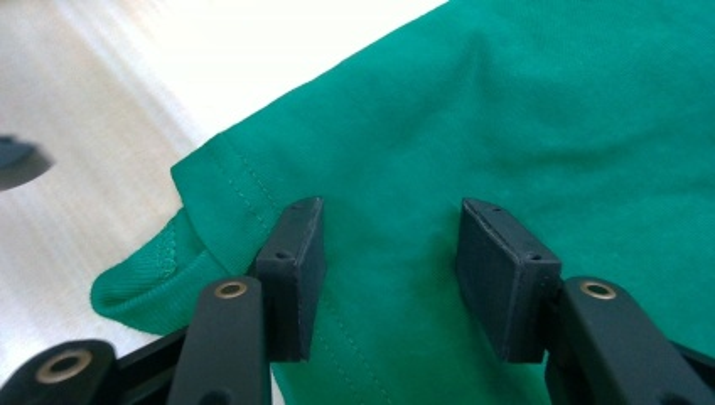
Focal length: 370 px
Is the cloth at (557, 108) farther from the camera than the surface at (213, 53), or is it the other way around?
The surface at (213, 53).
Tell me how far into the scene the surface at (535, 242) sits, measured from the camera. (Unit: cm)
7.6cm.
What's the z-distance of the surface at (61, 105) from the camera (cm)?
13.9cm.
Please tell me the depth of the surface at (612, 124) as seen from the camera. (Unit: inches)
4.3in.
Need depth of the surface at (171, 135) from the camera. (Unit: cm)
13.5cm.
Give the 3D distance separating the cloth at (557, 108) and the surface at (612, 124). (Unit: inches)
0.7in.
